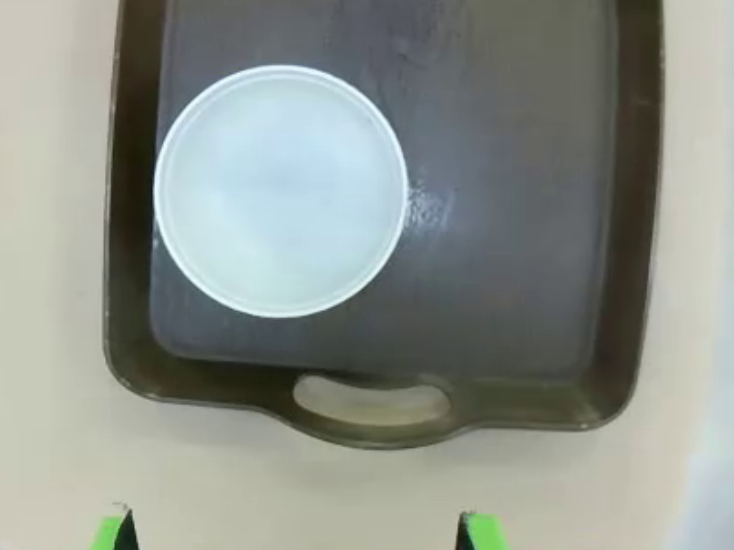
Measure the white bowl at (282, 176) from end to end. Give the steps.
Physical size ~ 11.7 cm
Edge pixels: (155, 191), (407, 191)
Size in the image = 407 - 155 = 252 px
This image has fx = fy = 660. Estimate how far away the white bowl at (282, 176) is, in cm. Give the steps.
Distance from the camera = focal length * physical size / size in the image = 660 * 11.7 / 252 = 30.6 cm
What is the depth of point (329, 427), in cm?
33.5
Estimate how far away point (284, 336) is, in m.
0.355
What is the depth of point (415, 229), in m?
0.337
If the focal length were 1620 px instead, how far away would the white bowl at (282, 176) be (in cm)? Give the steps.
Distance from the camera = focal length * physical size / size in the image = 1620 * 11.7 / 252 = 75.2 cm
